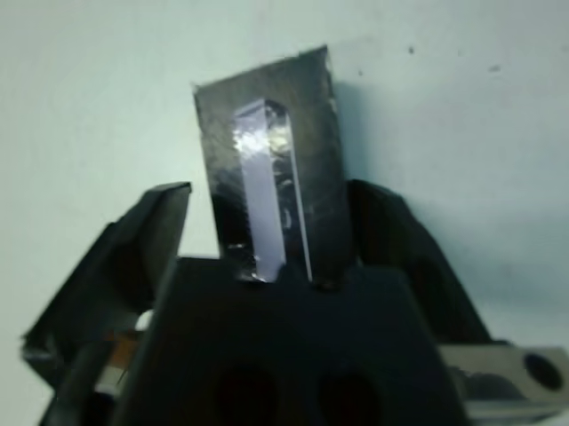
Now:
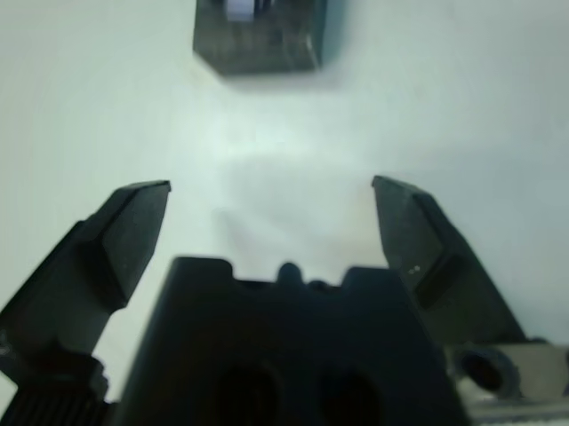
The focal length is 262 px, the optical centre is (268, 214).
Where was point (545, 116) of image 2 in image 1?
out of view
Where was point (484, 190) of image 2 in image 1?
out of view
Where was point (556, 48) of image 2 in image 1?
out of view
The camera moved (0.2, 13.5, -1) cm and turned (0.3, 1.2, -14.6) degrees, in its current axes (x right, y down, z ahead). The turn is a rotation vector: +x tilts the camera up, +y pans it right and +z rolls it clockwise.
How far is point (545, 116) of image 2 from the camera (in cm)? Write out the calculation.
In image 1: out of view, so can't triangulate
Depth ≈ 10.3 cm
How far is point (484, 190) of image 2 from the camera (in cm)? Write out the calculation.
In image 1: out of view, so can't triangulate
Depth ≈ 10.9 cm
